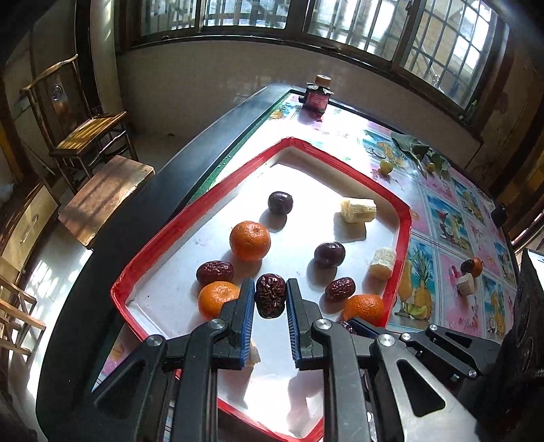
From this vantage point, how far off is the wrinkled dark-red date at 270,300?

About 11.4 centimetres.

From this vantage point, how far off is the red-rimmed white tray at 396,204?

About 24.2 centimetres.

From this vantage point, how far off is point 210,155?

About 26.4 centimetres.

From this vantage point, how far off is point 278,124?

About 35.0 centimetres.

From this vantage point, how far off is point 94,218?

About 47.3 centimetres.

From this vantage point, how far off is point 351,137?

About 36.9 centimetres.

